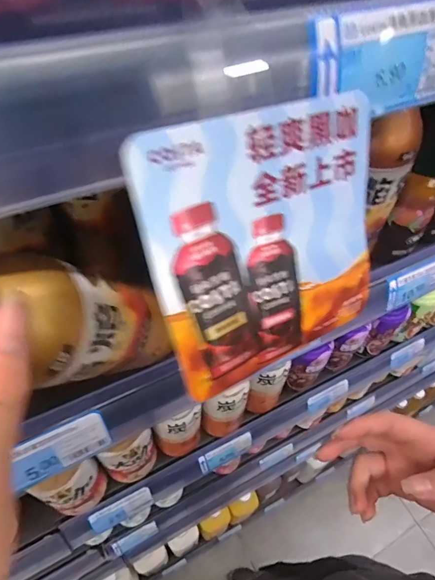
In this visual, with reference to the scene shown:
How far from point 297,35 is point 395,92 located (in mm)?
54

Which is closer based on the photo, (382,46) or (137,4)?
(137,4)

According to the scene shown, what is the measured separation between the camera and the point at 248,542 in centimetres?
127.6

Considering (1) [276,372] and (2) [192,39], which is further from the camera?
(1) [276,372]

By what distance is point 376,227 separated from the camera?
0.296 metres

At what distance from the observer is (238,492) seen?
3.410 feet

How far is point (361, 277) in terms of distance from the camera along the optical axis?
0.477 ft

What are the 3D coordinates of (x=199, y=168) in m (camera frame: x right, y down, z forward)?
(-0.005, -0.033, 0.103)

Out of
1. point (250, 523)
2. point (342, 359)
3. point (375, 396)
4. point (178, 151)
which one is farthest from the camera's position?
point (250, 523)

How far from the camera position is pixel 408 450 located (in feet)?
1.040

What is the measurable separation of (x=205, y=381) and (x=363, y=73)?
0.428 ft

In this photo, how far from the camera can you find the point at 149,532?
70.9 centimetres

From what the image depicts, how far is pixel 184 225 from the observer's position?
10.6cm

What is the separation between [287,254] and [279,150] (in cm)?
3.3

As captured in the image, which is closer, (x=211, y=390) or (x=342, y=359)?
(x=211, y=390)

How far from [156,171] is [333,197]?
6.3 cm

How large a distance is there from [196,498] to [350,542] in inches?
25.23

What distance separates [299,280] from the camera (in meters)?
0.132

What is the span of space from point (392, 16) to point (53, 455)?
309 mm

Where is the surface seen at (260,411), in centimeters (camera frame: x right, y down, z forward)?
(6.2, 17.7, 54.8)

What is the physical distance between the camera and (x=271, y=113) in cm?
10.7

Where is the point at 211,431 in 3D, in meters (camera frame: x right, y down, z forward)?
(-0.009, 0.196, 0.521)

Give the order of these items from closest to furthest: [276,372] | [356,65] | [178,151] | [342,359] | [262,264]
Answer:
1. [178,151]
2. [262,264]
3. [356,65]
4. [276,372]
5. [342,359]
